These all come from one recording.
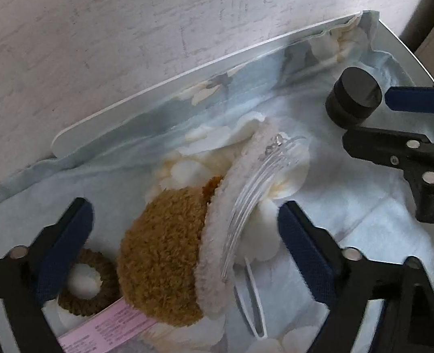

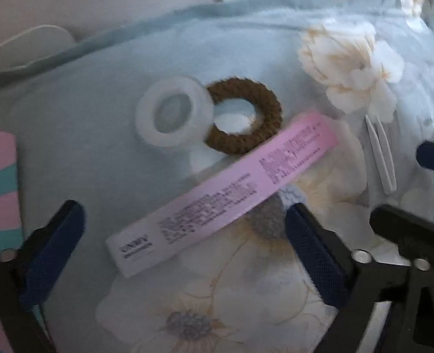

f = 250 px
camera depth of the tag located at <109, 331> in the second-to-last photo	112 mm
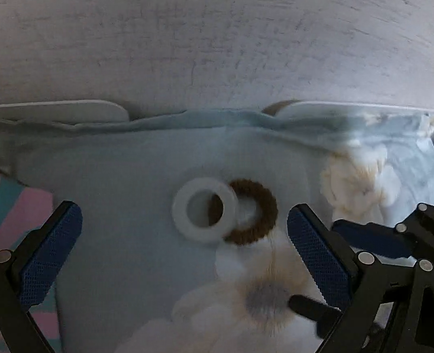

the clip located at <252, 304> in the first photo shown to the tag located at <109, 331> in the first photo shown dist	82 mm
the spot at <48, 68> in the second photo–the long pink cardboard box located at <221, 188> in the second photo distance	157 mm
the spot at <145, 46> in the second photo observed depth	149 mm
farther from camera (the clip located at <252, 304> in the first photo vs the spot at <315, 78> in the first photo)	the spot at <315, 78> in the first photo
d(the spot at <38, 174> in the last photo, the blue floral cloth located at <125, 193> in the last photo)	63 mm
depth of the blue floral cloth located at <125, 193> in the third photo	141 mm
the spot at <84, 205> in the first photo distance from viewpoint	94 mm
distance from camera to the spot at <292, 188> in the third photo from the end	145 mm
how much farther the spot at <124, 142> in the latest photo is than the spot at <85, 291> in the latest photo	27 mm
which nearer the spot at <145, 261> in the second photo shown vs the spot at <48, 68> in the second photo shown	the spot at <145, 261> in the second photo shown
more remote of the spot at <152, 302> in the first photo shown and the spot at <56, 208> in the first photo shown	the spot at <56, 208> in the first photo shown
